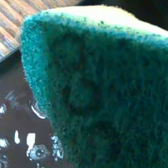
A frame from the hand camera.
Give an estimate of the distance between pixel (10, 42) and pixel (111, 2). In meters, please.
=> 0.105 m
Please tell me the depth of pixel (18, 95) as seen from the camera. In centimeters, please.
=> 22.4 cm
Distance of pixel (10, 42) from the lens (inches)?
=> 8.6 in
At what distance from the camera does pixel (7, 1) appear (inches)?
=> 8.3 in
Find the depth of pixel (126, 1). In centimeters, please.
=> 22.4 cm
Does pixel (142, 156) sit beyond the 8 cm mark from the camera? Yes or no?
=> no
